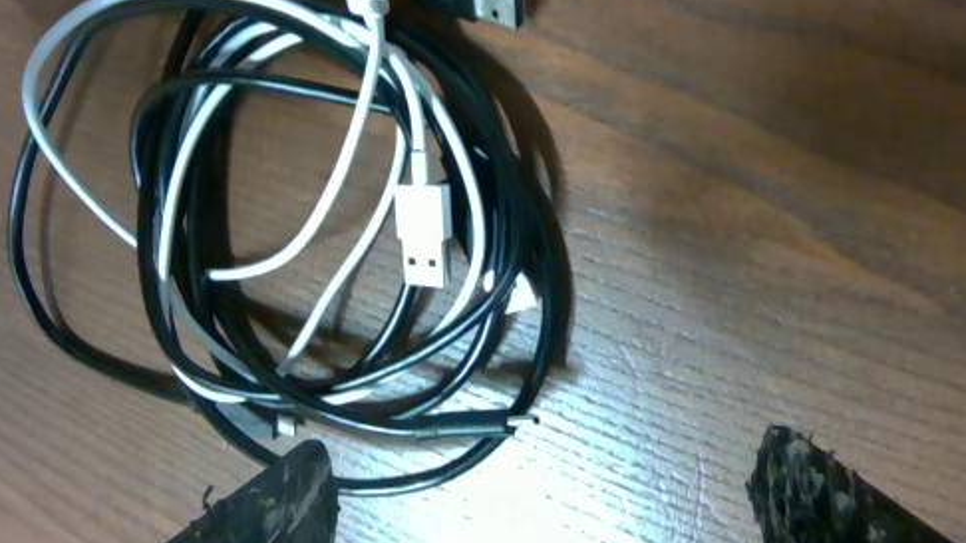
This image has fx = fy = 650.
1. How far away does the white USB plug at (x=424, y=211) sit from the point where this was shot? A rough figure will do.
I'd say 16 centimetres.
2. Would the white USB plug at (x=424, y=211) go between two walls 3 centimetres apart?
yes
